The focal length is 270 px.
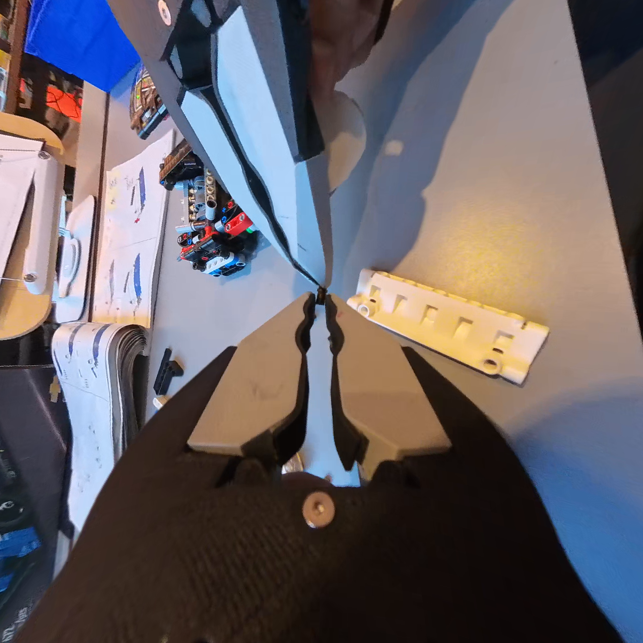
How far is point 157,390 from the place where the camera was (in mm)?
276

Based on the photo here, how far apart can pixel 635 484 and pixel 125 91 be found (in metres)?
0.707

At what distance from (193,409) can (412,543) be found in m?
0.059

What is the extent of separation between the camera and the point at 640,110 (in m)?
0.103

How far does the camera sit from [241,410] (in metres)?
0.073

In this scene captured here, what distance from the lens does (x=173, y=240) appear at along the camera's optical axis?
0.996 feet

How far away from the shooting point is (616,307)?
10.1 centimetres

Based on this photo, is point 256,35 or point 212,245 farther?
point 212,245

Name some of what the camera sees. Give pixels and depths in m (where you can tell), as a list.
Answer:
- long white panel (448, 323): 0.129 m
- small black pin (320, 294)

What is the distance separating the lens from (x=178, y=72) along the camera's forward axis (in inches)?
4.20

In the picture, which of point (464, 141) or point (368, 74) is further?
point (368, 74)

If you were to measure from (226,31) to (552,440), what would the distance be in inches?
7.23

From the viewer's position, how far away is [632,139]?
10.4 cm

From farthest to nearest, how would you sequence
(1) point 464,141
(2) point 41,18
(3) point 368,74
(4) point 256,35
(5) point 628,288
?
(2) point 41,18 → (3) point 368,74 → (1) point 464,141 → (5) point 628,288 → (4) point 256,35

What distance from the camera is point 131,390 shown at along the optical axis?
29.3cm

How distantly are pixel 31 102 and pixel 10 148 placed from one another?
5.769ft

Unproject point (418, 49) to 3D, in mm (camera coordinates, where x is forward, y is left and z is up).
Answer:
(157, -56, 158)

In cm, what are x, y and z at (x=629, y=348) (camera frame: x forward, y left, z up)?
(9.8, -11.2, -1.0)
